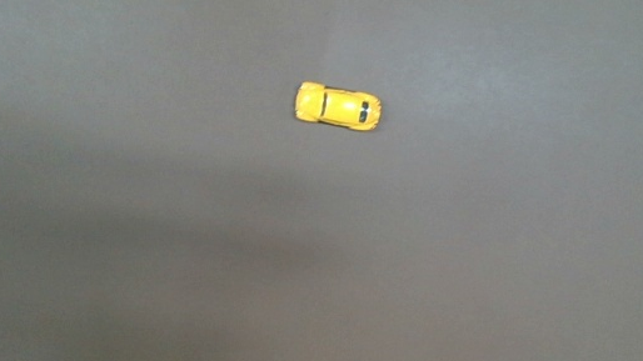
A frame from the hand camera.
Query: Hey, how wide's the yellow car at column 355, row 110?
A) 2.5 cm B) 1.5 cm C) 4.2 cm
Result: C) 4.2 cm
Query: At what distance from the camera does the yellow car at column 355, row 110 appear?
A) 27.1 cm B) 58.2 cm
Result: B) 58.2 cm
Query: Check the length of the yellow car at column 355, row 110.
A) 4.8 cm B) 10.3 cm
Result: B) 10.3 cm
